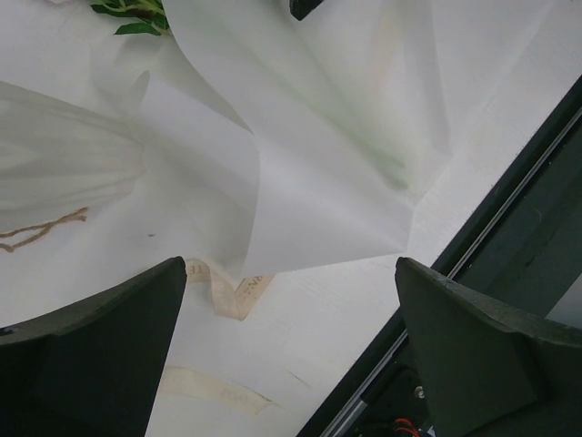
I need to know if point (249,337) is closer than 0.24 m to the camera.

No.

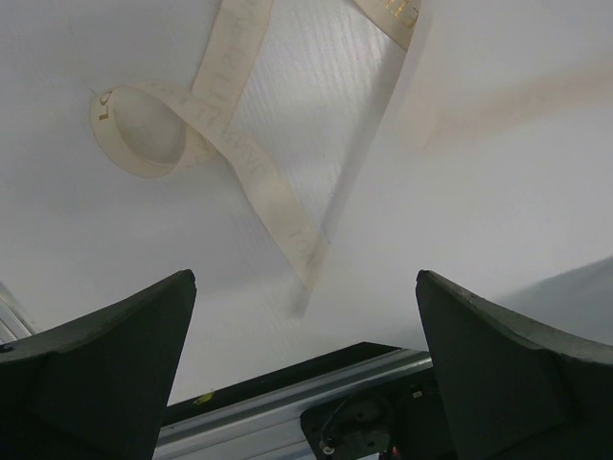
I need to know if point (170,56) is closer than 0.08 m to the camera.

No.

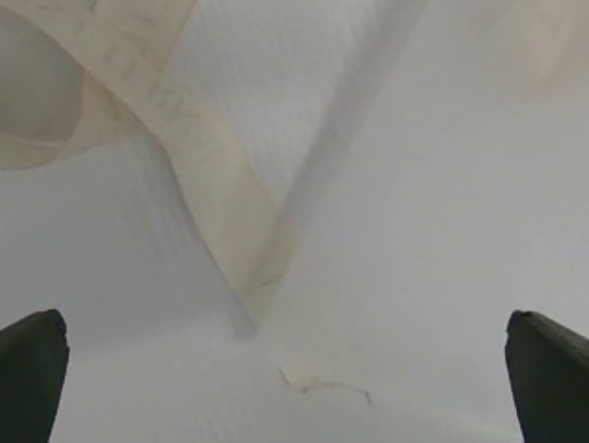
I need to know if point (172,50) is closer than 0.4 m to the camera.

Yes.

